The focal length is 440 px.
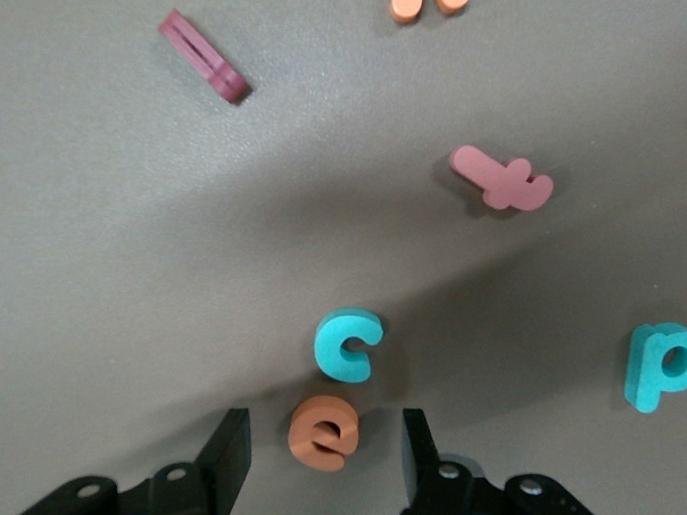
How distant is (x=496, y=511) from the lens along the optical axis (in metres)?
0.10

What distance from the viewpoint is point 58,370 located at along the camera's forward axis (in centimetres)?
15.4

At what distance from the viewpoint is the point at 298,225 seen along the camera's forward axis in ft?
0.48

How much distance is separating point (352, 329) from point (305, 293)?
2.0 cm

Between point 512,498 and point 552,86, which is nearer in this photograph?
point 512,498

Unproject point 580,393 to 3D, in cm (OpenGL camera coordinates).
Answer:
(8.8, -5.1, -16.0)

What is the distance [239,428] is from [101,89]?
4.52 inches

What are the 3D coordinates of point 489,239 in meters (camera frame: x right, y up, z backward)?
(0.049, 0.006, -0.148)

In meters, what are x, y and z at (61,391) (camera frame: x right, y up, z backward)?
(-0.099, -0.047, -0.155)

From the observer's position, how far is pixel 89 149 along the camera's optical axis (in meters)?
0.14

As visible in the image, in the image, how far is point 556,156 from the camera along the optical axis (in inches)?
5.59

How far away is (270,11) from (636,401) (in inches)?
7.08

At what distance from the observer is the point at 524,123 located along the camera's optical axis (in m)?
0.14

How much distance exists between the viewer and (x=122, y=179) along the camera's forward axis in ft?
0.46

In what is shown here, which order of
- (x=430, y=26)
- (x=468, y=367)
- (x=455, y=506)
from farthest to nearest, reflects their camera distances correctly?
(x=468, y=367), (x=430, y=26), (x=455, y=506)

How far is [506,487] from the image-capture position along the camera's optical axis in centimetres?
10.4

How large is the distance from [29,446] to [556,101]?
0.22m

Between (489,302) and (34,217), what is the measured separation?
0.503 feet

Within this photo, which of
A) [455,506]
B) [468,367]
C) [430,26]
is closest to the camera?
[455,506]

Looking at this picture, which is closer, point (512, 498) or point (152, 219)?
point (512, 498)

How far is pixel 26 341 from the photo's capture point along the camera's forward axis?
151 millimetres
